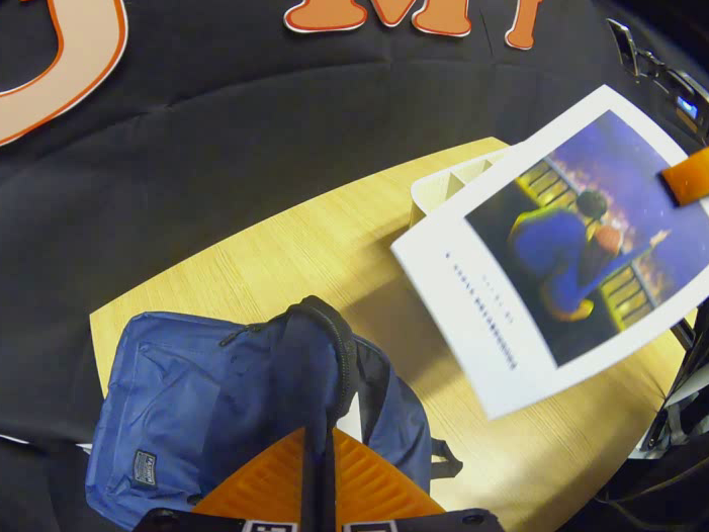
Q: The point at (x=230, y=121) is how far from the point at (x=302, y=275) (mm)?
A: ~302 mm.
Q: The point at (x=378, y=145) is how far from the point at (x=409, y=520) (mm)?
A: ~663 mm.
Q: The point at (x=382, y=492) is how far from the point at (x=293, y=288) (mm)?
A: ~453 mm.
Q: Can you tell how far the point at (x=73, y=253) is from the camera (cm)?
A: ~37 cm.
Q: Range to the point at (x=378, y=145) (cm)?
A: ~62 cm.
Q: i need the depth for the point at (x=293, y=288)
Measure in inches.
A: ~20 in.
